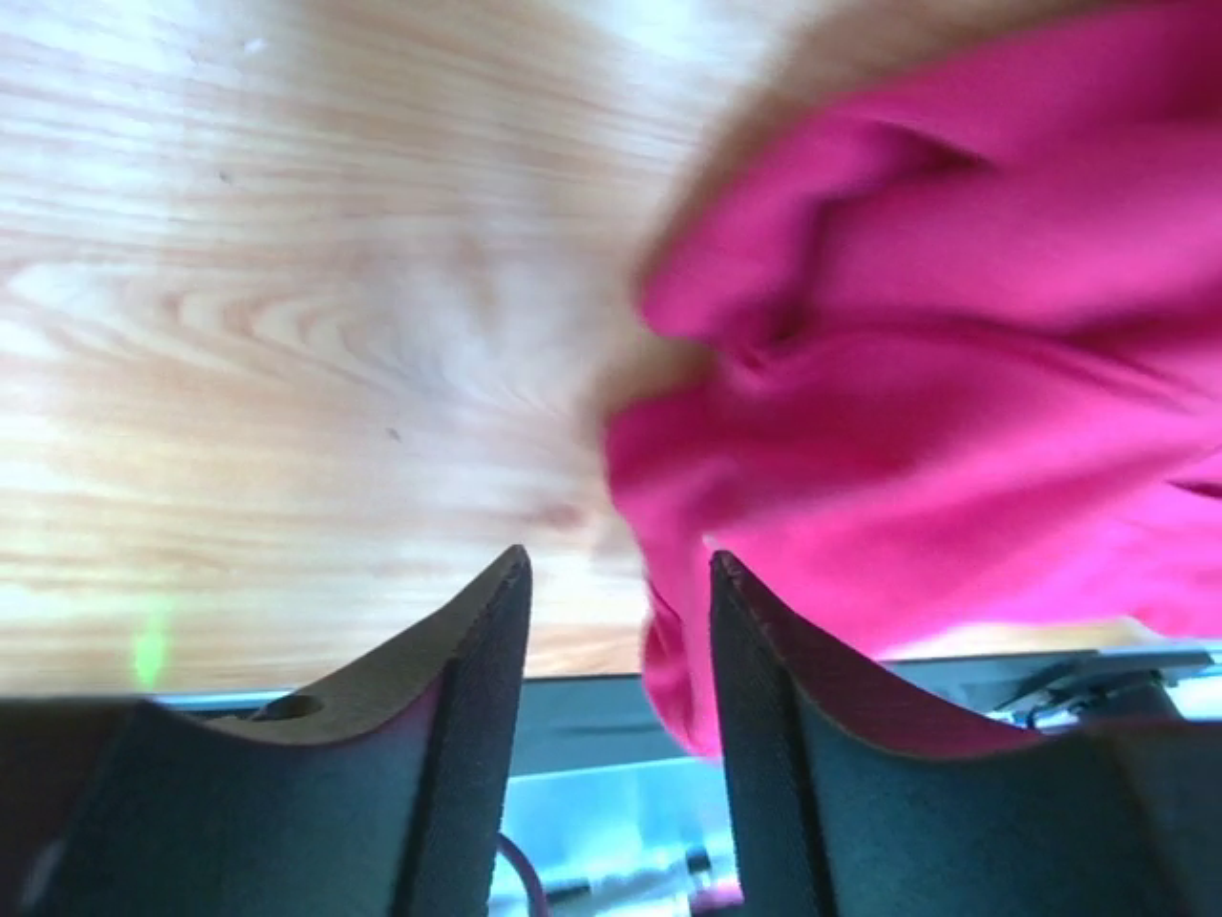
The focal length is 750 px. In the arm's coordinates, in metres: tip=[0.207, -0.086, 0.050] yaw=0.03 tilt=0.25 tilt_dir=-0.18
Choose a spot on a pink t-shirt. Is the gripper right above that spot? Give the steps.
Pink t-shirt: at (951, 421)
Where the gripper would land: (578, 421)
Gap right in the image ≈ 0.061 m
Gap up in the image ≈ 0.030 m
Image right, in the arm's axes = (cos(yaw), sin(yaw)) = (cos(0.03), sin(0.03)) = (1.000, 0.030)
Image up, in the arm's axes = (-sin(yaw), cos(yaw)) = (-0.030, 1.000)
Move = gap right × image right + gap up × image up = 0.061 × (1.000, 0.030) + 0.030 × (-0.030, 1.000) = (0.060, 0.032) m
New position = tip + move = (0.207, -0.086) + (0.060, 0.032) = (0.267, -0.054) m
Distance to move = √(0.060² + 0.032²) = 0.068 m
Lined up (within 0.02 m)? 0.068 ≥ 0.02, so no
